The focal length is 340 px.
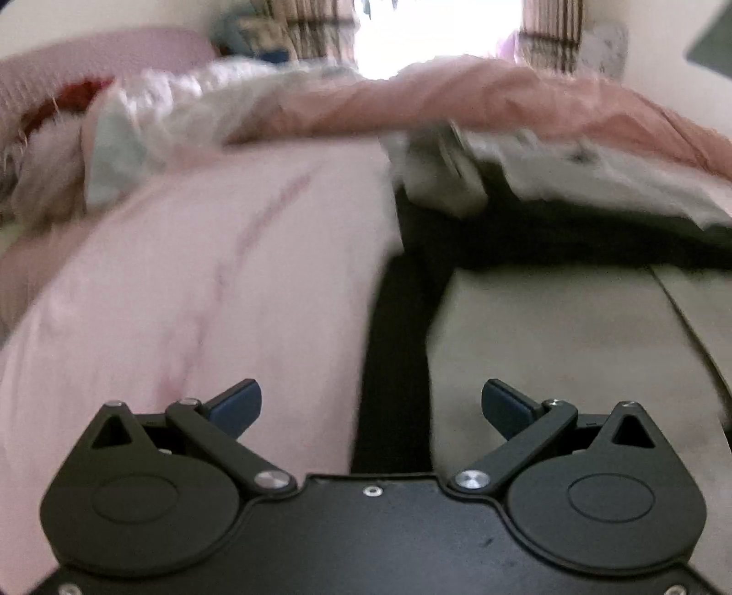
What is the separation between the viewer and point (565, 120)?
1.968 ft

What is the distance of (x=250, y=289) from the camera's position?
0.795ft

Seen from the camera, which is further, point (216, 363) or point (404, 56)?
point (404, 56)

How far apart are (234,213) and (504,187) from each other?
0.879 feet

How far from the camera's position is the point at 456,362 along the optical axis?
170 millimetres

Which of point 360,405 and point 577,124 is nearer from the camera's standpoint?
point 360,405

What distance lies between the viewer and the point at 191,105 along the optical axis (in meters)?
0.521

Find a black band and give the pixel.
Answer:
(396, 366)

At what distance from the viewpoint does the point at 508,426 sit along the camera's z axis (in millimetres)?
113

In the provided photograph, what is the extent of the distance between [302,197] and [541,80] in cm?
72.1

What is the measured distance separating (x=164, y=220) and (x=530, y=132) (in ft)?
2.275

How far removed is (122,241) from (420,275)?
1.118ft

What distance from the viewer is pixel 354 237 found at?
0.281m

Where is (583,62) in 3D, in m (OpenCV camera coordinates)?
(1.607, -1.880, 1.705)

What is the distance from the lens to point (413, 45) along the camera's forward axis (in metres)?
2.248

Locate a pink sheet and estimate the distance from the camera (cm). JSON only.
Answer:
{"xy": [183, 275], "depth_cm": 26.2}

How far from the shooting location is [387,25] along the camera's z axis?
2160 mm

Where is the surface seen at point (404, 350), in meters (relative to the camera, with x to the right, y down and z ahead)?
(0.018, 0.020, 0.179)

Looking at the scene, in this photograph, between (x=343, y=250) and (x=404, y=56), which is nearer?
(x=343, y=250)
